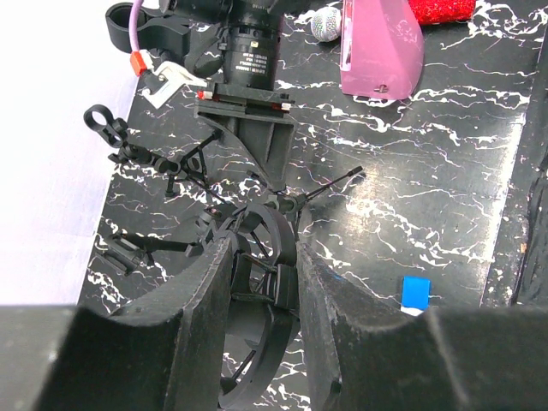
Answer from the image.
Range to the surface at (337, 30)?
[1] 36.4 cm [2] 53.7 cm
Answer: 2
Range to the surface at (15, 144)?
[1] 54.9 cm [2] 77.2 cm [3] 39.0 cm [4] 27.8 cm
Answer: 1
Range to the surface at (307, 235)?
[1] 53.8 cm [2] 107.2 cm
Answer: 1
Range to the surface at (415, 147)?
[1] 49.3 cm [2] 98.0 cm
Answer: 1
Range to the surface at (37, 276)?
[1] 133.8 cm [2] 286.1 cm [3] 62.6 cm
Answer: 3
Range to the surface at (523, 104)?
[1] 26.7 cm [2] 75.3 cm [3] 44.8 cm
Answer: 3
